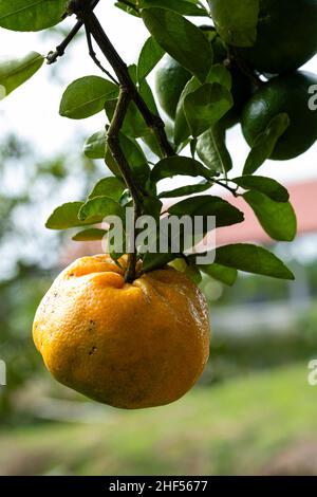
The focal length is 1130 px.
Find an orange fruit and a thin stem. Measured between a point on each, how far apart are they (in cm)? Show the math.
Orange fruit: at (124, 333), depth ≈ 47.5 cm
Thin stem: at (124, 169), depth ≈ 47.3 cm
Offset across the image ≈ 6.8 cm
Depth offset = 47.5 - 47.3 = 0.2 cm
Straight-line distance = √(offset across the image² + depth offset²) = √(6.8² + 0.2²) = 6.8 cm
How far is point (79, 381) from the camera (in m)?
0.475
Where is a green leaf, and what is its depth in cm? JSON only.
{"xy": [252, 260], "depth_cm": 51.4}
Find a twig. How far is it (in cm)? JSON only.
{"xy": [127, 79], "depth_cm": 48.3}
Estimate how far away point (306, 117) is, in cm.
54.8
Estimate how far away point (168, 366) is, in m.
0.480
